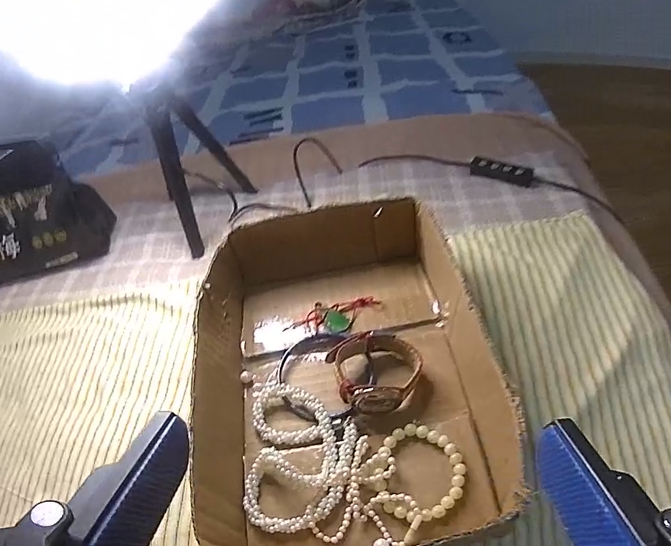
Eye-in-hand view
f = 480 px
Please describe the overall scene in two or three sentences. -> An open cardboard box containing beaded jewellery, a wristwatch, a dark ring-shaped band and a green pendant on a red cord rests on striped fabric. Behind it are a bright light, dark stand legs, a cable with an inline controller and a black bag or package with printed markings. Two blue-padded gripper fingers extend into view from the lower left and lower right.
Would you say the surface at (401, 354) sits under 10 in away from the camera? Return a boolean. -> false
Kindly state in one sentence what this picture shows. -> The picture shows a gripper positioned over an open cardboard box that holds assorted jewellery and a wristwatch.
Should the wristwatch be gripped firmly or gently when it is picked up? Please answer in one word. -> Gently
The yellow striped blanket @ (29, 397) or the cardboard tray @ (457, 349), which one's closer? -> the cardboard tray
